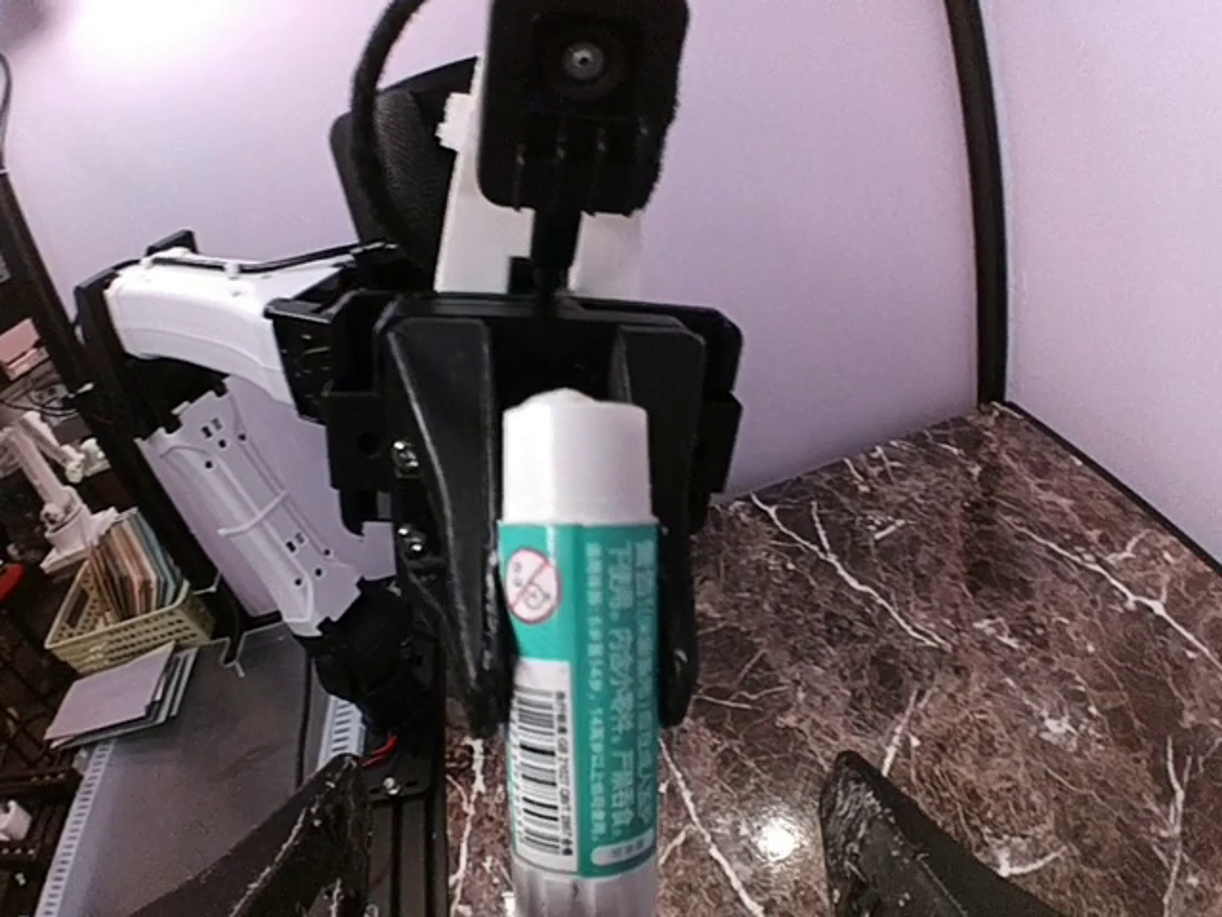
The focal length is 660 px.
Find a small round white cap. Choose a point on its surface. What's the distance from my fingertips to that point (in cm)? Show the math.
Where the fingertips would meet: at (595, 791), depth ≈ 9.4 cm
Small round white cap: at (575, 463), depth ≈ 8.5 cm
Ahead = object depth − fingertip depth = 8.5 − 9.4 = -0.9 cm
Right of the fingertips ≈ -0.3 cm
Down from the fingertips ≈ -5.1 cm
Straight-line distance = √(ahead² + right² + down²) = √((-0.9)² + (-0.3)² + (-5.1)²) = 5.2 cm
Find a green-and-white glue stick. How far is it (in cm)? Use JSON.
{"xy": [579, 526], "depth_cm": 8.3}
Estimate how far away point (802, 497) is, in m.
0.67
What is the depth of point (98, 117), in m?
0.44
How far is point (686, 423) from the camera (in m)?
0.13
